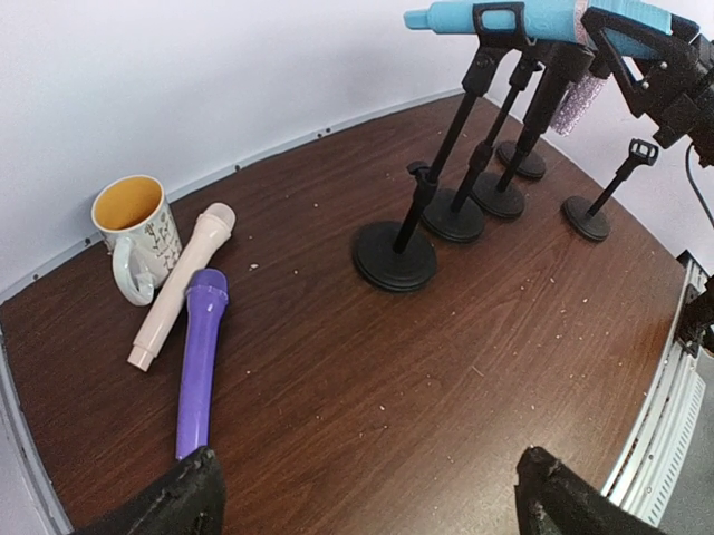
fingertips—the purple microphone at pixel (206, 294) distance?
A. 343 mm B. 173 mm
Answer: A
Measured only along the gripper's pointing direction, how far away from the fingertips is the cream plastic microphone at pixel (214, 225)?
A. 365 mm B. 182 mm
Answer: A
gripper pushed 140 mm where it points... still short of the mug at pixel (145, 261)?
A. No B. Yes
Answer: B
Left of the end effector or right of it, where's the cream plastic microphone at pixel (214, 225)?
A. right B. left
Answer: B
